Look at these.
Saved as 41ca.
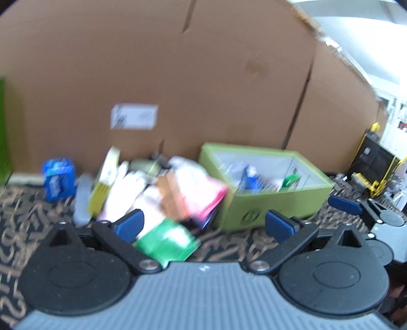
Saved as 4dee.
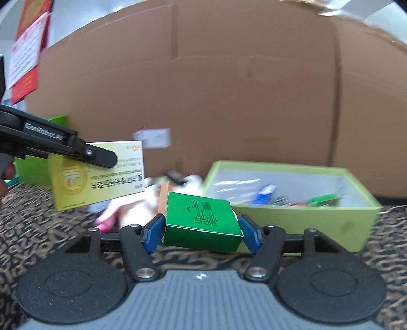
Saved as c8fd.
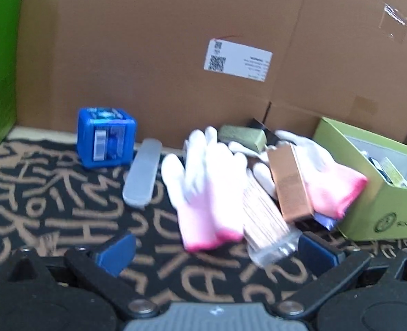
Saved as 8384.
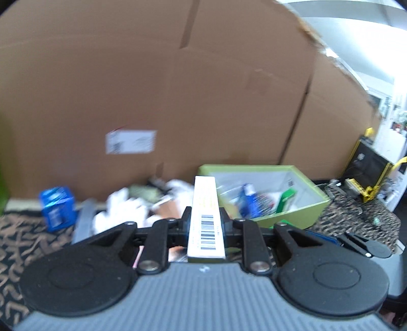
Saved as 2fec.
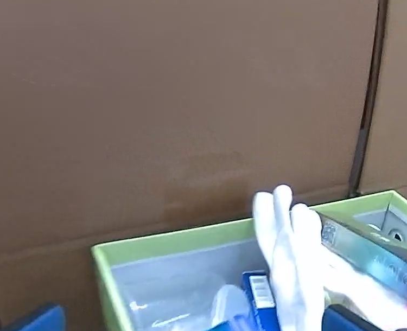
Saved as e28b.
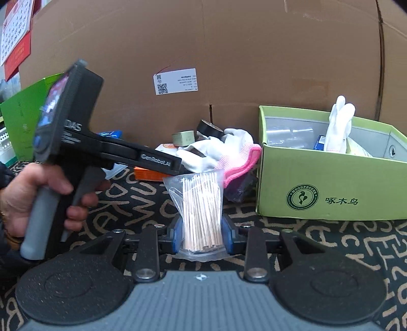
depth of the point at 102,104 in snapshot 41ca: 0.29 m
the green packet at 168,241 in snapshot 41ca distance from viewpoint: 0.23 m
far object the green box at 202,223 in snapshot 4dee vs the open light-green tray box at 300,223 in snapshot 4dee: The open light-green tray box
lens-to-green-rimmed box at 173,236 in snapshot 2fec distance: 0.28 m
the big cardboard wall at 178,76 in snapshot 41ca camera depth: 0.31 m
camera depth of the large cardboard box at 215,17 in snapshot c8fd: 0.26 m
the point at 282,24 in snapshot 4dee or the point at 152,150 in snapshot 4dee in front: The point at 282,24 in snapshot 4dee
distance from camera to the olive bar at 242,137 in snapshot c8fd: 0.31 m
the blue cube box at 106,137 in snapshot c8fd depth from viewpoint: 0.25 m
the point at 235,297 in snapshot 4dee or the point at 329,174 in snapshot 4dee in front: The point at 235,297 in snapshot 4dee
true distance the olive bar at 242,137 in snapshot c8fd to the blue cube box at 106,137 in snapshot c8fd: 0.16 m
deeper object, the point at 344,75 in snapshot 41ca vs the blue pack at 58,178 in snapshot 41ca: The point at 344,75 in snapshot 41ca
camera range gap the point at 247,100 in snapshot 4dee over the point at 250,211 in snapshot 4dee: 0.11 m
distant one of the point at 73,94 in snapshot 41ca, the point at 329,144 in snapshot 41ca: The point at 329,144 in snapshot 41ca
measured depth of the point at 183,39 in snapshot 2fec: 0.25 m
